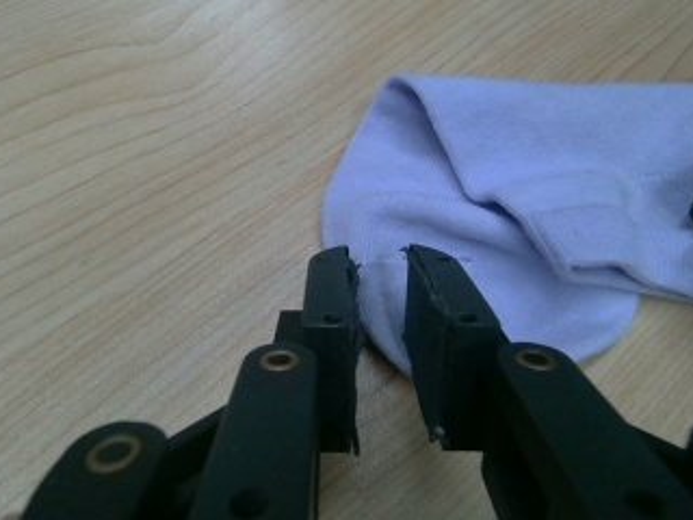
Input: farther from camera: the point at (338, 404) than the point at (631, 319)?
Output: No
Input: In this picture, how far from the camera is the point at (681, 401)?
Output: Estimated at 4.3 inches.
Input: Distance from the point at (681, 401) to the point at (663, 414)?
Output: Estimated: 0.2 inches.
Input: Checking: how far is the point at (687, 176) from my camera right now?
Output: About 4.6 inches.
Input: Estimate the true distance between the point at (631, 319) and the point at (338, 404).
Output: ~3.1 inches
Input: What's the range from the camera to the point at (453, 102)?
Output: 4.4 inches, roughly.
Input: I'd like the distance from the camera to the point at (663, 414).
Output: Roughly 4.3 inches.
